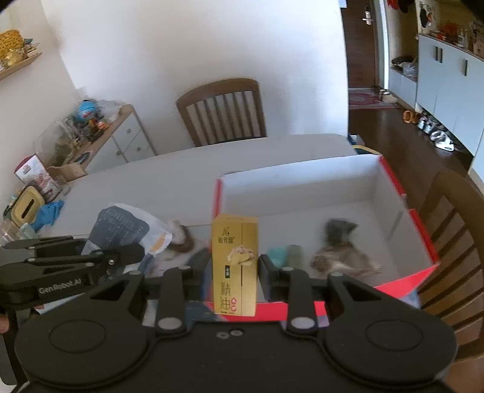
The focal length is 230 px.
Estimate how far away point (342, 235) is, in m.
0.334
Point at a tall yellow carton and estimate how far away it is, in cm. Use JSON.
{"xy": [235, 266], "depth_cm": 12.8}
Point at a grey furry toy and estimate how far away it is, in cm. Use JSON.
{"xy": [339, 254], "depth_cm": 29.9}
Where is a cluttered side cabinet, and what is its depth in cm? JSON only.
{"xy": [91, 133], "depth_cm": 103.2}
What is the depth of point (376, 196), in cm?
35.5
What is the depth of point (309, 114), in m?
1.236
